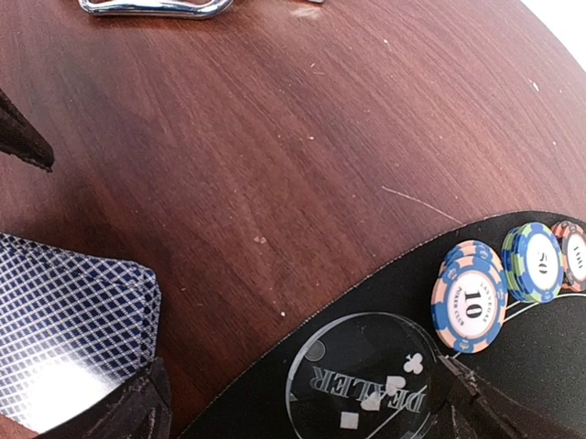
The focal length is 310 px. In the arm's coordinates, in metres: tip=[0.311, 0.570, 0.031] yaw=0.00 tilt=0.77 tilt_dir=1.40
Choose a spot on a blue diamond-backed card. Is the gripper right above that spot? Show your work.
Blue diamond-backed card: pixel (80, 313)
Going straight down, the gripper lands at: (301, 381)
Gap right in the image ≈ -0.074 m
Gap up in the image ≈ 0.019 m
Image right, in the arm's axes = (cos(yaw), sin(yaw)) = (cos(0.00), sin(0.00)) = (1.000, 0.000)
Image up, in the arm's axes = (-sin(yaw), cos(yaw)) = (0.000, 1.000)
Move = gap right · image right + gap up · image up = -0.074 · (1.000, 0.000) + 0.019 · (0.000, 1.000) = (-0.074, 0.019) m
New position = tip + move = (0.311, 0.570) + (-0.074, 0.019) = (0.237, 0.589) m
Length of the move = √((-0.074)² + 0.019²) = 0.076 m
Lined up (within 0.02 m)? 0.076 ≥ 0.02, so no
